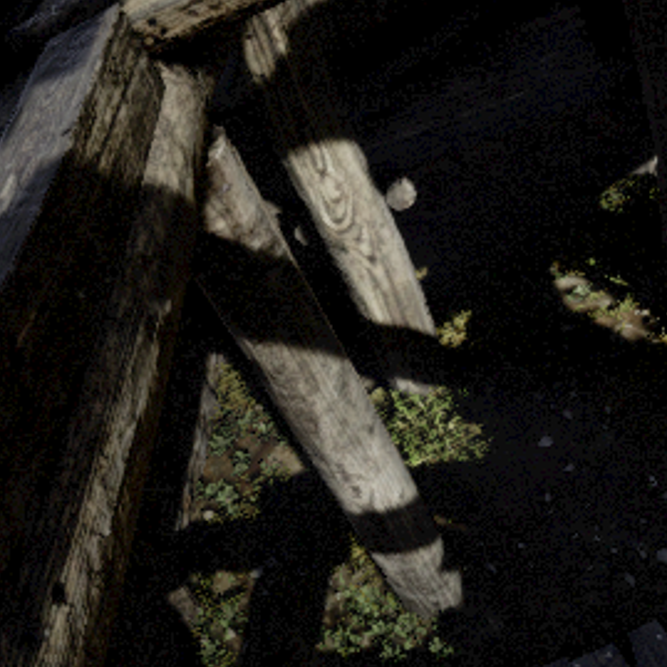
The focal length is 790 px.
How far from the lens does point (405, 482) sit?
5.91 metres

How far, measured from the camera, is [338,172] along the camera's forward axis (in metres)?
6.26

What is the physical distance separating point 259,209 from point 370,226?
254 cm

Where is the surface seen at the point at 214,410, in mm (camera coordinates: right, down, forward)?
(-1454, 922, 9372)

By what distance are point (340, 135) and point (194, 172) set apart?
284 centimetres

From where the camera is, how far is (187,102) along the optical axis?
3629mm

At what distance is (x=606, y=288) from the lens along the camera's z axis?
8.57 meters

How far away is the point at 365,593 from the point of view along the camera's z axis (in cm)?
726

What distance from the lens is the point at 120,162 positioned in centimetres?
286

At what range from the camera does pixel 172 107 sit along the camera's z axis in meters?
3.48

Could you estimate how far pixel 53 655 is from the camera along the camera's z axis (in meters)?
1.78

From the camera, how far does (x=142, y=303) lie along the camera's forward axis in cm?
265

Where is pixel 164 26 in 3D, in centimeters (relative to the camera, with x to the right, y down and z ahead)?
(-75, -133, 347)

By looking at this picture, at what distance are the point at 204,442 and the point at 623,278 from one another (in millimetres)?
4551

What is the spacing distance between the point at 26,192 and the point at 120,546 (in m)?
1.12

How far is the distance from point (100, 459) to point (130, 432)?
17 centimetres

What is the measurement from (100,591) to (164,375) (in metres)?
0.91

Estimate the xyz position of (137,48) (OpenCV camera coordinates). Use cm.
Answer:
(-84, -120, 334)
